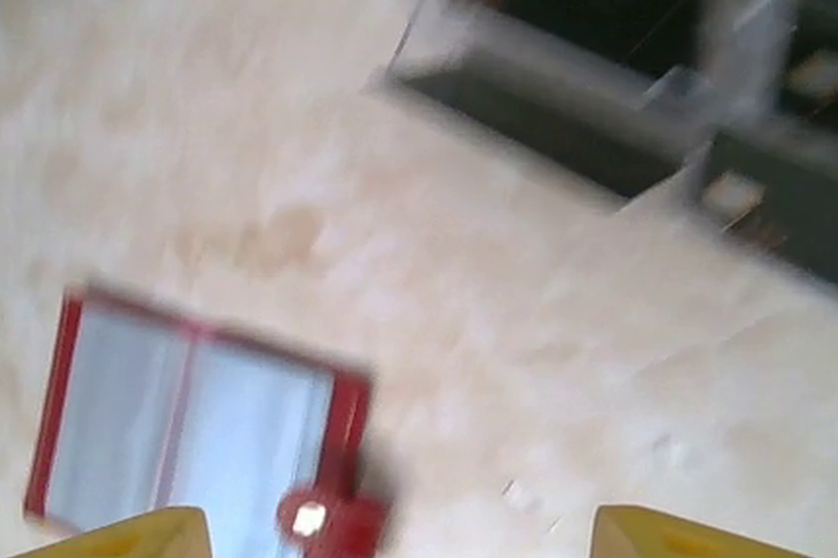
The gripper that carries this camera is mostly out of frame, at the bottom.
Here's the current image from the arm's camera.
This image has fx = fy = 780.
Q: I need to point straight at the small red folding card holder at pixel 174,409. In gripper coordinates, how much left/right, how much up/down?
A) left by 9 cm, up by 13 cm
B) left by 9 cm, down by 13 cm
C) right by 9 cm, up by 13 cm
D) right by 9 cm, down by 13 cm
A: B) left by 9 cm, down by 13 cm
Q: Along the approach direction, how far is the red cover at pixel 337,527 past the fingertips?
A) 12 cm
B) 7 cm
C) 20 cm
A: A) 12 cm
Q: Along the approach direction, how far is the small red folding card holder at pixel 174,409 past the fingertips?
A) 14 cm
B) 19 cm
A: B) 19 cm
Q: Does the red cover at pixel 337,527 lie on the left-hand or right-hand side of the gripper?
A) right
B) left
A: B) left
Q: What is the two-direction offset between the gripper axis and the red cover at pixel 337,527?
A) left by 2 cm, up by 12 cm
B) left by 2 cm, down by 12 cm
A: B) left by 2 cm, down by 12 cm
